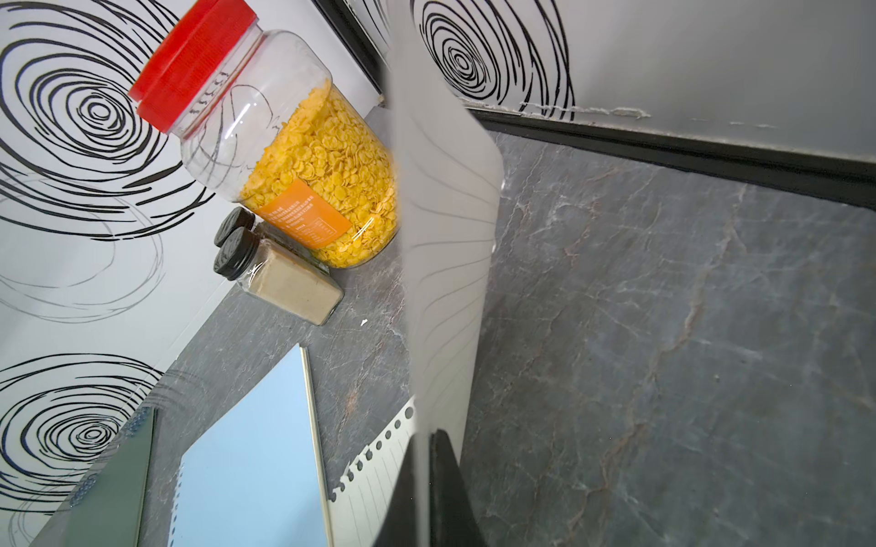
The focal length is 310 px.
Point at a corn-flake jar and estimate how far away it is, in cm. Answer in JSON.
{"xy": [232, 86], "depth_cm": 20.5}
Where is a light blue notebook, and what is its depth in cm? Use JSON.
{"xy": [251, 483], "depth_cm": 27.1}
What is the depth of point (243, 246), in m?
0.25
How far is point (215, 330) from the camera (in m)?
0.47
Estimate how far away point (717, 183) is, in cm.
16.5
